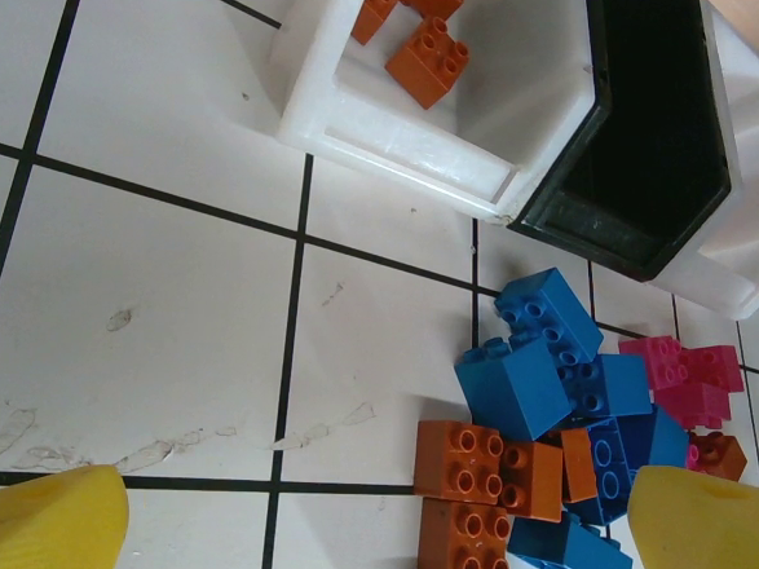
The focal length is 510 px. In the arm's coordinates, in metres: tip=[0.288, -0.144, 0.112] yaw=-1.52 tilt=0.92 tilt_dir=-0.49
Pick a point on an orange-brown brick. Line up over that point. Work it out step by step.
Orange-brown brick: pixel (429, 62)
Spot straight below the gripper: (206, 473)
Error right in the picture: about 0.086 m
Error up in the picture: about 0.195 m
Picture right, in the arm's axes = (cos(yaw), sin(yaw)) = (cos(-1.52), sin(-1.52)) = (0.051, -0.999)
Picture up, in the arm's axes = (-sin(yaw), cos(yaw)) = (0.999, 0.051)
Move = error right * picture right + error up * picture up = 0.086 * (0.051, -0.999) + 0.195 * (0.999, 0.051) = (0.199, -0.076) m
Target = tip + move = (0.288, -0.144) + (0.199, -0.076) = (0.487, -0.220) m
Distance to move = sqrt(0.199^2 + (-0.076)^2) = 0.213 m
Lined up already (within 0.02 m)? 0.213 >= 0.02, so no
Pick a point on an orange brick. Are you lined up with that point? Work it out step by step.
Orange brick: pixel (579, 472)
Spot straight below the gripper: (206, 473)
Error right in the picture: about 0.160 m
Error up in the picture: about -0.001 m
Picture right, in the arm's axes = (cos(yaw), sin(yaw)) = (cos(-1.52), sin(-1.52)) = (0.051, -0.999)
Picture up, in the arm's axes = (-sin(yaw), cos(yaw)) = (0.999, 0.051)
Move = error right * picture right + error up * picture up = 0.160 * (0.051, -0.999) + (-0.001) * (0.999, 0.051) = (0.007, -0.160) m
Target = tip + move = (0.288, -0.144) + (0.007, -0.160) = (0.295, -0.304) m
Distance to move = sqrt(0.007^2 + (-0.160)^2) = 0.160 m
Lined up (within 0.02 m)? 0.160 >= 0.02, so no
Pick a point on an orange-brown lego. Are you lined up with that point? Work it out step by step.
Orange-brown lego: pixel (464, 537)
Spot straight below the gripper: (206, 473)
Error right in the picture: about 0.100 m
Error up in the picture: about -0.025 m
Picture right, in the arm's axes = (cos(yaw), sin(yaw)) = (cos(-1.52), sin(-1.52)) = (0.051, -0.999)
Picture up, in the arm's axes = (-sin(yaw), cos(yaw)) = (0.999, 0.051)
Move = error right * picture right + error up * picture up = 0.100 * (0.051, -0.999) + (-0.025) * (0.999, 0.051) = (-0.020, -0.101) m
Target = tip + move = (0.288, -0.144) + (-0.020, -0.101) = (0.268, -0.245) m
Distance to move = sqrt((-0.020)^2 + (-0.101)^2) = 0.103 m
Lined up (within 0.02 m)? 0.103 >= 0.02, so no
